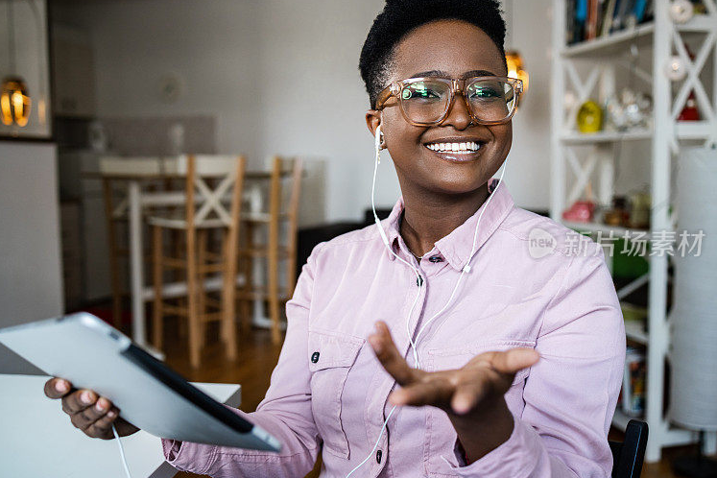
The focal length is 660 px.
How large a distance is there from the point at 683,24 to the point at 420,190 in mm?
1821

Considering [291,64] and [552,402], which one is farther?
[291,64]

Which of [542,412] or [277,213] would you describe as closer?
[542,412]

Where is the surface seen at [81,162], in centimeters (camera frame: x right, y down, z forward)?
(-227, -62, 541)

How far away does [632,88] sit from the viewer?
3892mm

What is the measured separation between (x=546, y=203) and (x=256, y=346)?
2.22 m

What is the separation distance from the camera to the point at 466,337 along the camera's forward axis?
36.6 inches

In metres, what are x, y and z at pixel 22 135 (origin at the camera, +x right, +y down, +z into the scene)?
(-1.21, -0.37, 2.38)

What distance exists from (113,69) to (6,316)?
4.19 m

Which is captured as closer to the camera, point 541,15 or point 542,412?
point 542,412

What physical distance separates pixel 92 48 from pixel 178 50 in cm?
88

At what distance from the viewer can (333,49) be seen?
16.9ft

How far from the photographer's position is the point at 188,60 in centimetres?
558

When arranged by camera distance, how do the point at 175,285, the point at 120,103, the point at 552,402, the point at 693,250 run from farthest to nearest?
the point at 120,103
the point at 175,285
the point at 693,250
the point at 552,402

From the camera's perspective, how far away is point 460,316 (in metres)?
0.95

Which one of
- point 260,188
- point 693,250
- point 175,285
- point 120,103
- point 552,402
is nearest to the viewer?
point 552,402

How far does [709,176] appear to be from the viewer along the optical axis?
217cm

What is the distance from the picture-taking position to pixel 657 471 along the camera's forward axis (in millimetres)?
2368

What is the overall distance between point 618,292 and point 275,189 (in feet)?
6.54

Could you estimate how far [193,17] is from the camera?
18.1 ft

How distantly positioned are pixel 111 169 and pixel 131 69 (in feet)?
8.34

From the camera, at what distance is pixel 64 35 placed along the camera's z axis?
5529 mm

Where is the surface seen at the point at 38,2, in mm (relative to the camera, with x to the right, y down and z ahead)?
(-1258, -931, 2605)
